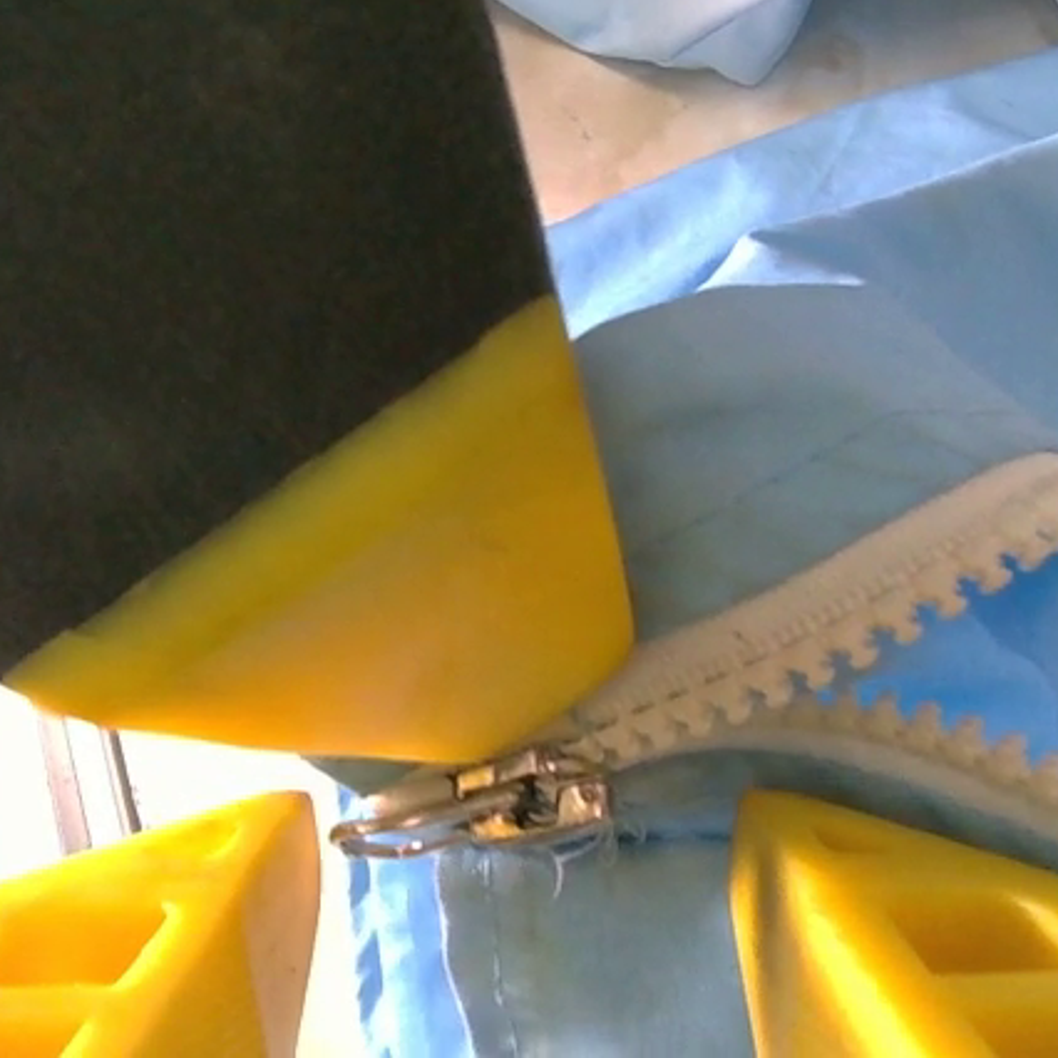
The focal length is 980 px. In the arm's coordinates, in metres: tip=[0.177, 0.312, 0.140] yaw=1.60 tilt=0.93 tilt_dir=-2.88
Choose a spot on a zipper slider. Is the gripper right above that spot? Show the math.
Zipper slider: pixel (470, 805)
Spot straight below the gripper: (526, 841)
Gap right in the image ≈ 0.000 m
Gap up in the image ≈ 0.001 m
Image right, in the arm's axes = (cos(yaw), sin(yaw)) = (cos(1.60), sin(1.60)) = (-0.029, 1.000)
Image up, in the arm's axes = (-sin(yaw), cos(yaw)) = (-1.000, -0.029)
Move = gap right * image right + gap up * image up = 0.000 * (-0.029, 1.000) + 0.001 * (-1.000, -0.029) = (-0.001, 0.000) m
New position = tip + move = (0.177, 0.312) + (-0.001, 0.000) = (0.176, 0.312) m
Distance to move = sqrt((-0.001)^2 + 0.000^2) = 0.001 m
Lined up (within 0.02 m)? 0.001 < 0.02, so yes
